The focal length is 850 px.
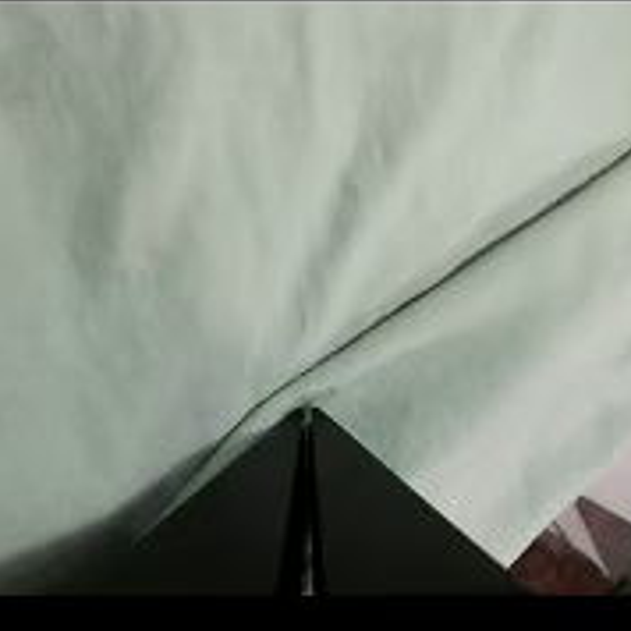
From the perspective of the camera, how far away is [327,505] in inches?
5.16

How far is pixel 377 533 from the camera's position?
0.392 feet

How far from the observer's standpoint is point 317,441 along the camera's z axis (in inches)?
5.93

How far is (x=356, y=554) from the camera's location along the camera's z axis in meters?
0.118

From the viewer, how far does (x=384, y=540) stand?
0.117 m
